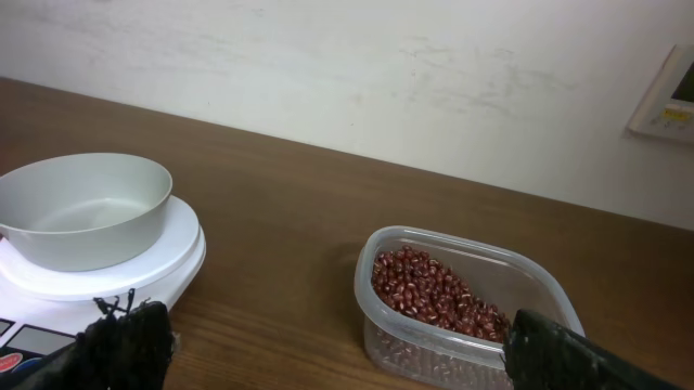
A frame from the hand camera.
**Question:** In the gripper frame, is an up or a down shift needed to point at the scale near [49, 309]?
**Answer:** down

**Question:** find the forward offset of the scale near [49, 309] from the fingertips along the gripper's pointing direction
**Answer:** approx. 11.6 centimetres

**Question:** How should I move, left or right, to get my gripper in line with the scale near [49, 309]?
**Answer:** left

